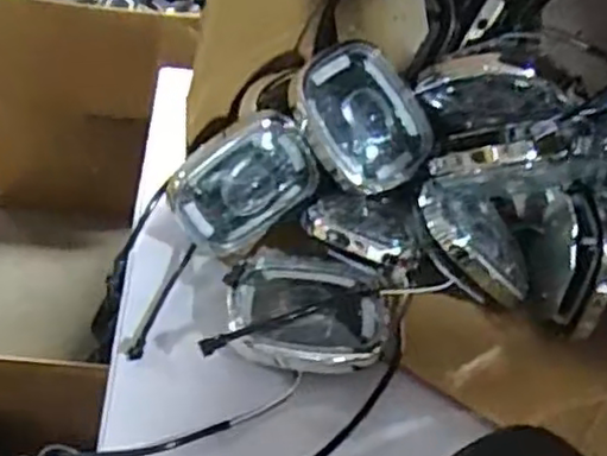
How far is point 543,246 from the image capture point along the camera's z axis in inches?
26.03

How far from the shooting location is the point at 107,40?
4.923 feet

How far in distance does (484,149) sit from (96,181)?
50.15 inches

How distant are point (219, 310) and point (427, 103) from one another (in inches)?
9.13

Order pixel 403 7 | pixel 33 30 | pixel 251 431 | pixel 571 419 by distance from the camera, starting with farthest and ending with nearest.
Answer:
pixel 33 30, pixel 403 7, pixel 571 419, pixel 251 431

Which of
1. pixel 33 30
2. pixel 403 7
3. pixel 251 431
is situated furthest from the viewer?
pixel 33 30

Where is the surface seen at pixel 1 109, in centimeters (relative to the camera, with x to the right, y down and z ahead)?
(-64.2, -25.3, 166.9)

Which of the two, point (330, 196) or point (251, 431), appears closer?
point (251, 431)

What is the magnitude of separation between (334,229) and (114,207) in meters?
1.20

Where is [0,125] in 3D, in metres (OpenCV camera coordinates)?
(-0.652, -0.222, 1.689)

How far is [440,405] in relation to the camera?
0.59m

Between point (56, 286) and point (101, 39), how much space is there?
48.5 centimetres

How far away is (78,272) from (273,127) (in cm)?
105.4

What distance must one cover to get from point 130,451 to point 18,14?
121.0 centimetres

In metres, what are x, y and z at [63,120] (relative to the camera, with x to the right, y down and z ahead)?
(-0.501, -0.225, 1.650)

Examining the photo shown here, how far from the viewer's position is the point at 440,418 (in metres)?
0.58

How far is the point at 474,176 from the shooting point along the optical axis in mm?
586

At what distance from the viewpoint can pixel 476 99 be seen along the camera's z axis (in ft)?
2.00

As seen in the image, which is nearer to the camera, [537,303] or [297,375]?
[297,375]

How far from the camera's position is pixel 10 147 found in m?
1.71

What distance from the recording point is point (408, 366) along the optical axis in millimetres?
595

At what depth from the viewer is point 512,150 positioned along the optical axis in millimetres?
558
